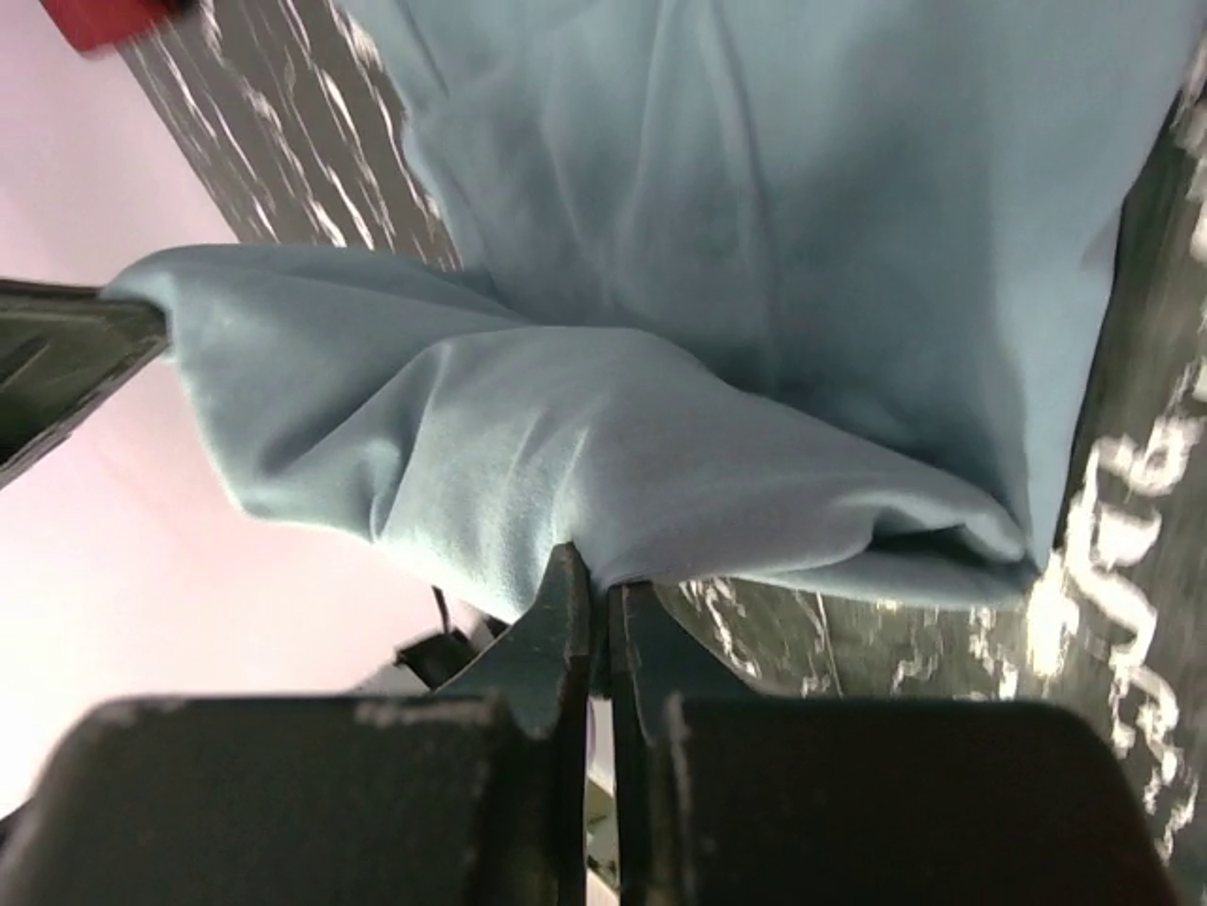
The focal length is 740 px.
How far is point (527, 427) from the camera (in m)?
0.183
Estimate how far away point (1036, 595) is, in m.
0.252
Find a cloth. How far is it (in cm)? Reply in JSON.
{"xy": [764, 329], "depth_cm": 26.6}
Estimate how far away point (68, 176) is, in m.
0.622
